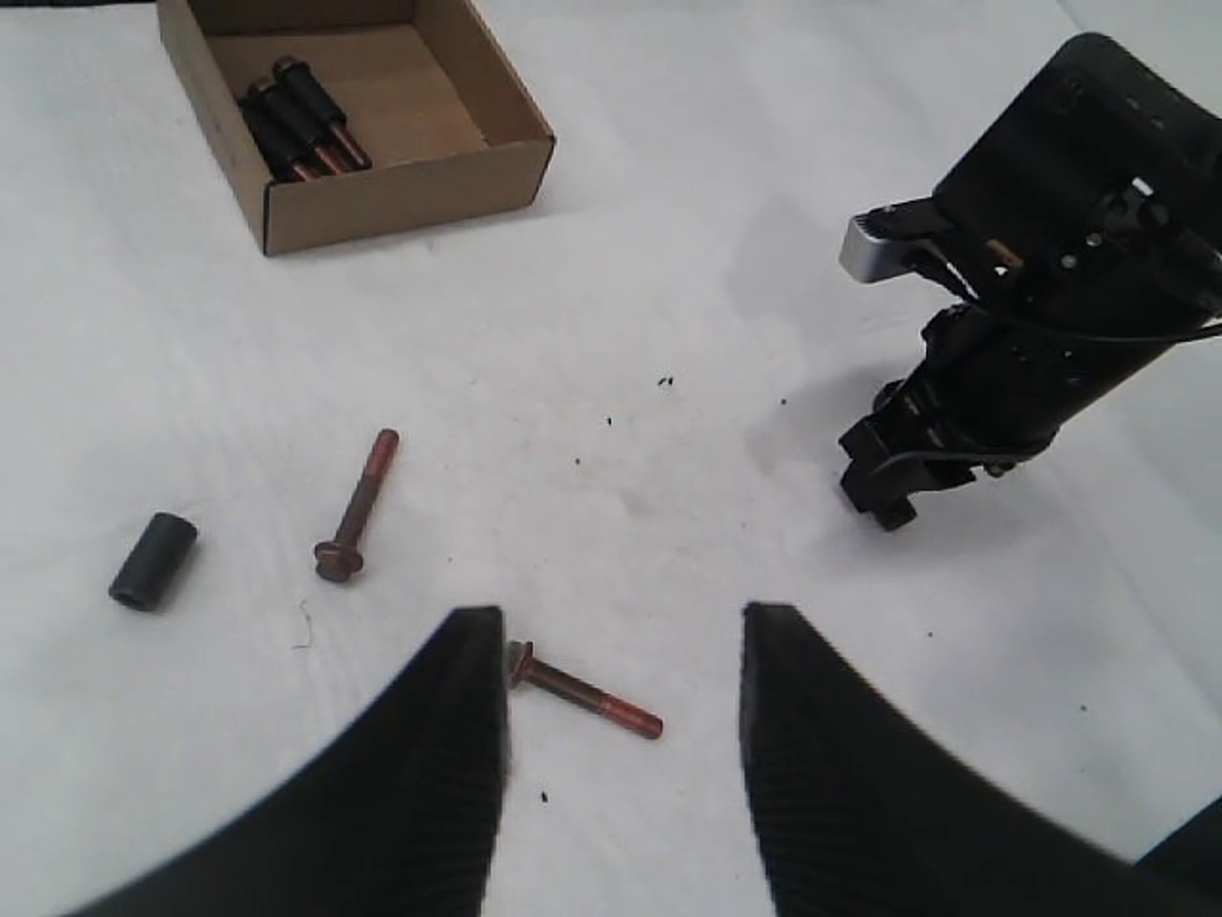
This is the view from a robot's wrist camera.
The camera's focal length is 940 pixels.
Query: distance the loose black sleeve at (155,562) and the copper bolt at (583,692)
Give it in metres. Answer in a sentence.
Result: Measured in 3D, the distance from the loose black sleeve at (155,562) to the copper bolt at (583,692) is 0.173 metres.
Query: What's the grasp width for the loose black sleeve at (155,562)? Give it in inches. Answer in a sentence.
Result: The real-world width of the loose black sleeve at (155,562) is close to 0.7 inches.
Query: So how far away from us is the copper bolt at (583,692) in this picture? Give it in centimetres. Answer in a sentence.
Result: The estimated depth of the copper bolt at (583,692) from the camera is 39.1 centimetres.
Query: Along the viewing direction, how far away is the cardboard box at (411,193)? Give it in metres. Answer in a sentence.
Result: The cardboard box at (411,193) appears at a camera distance of 0.470 metres.
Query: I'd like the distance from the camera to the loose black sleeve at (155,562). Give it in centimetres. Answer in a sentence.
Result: In camera coordinates, the loose black sleeve at (155,562) has a depth of 35.3 centimetres.
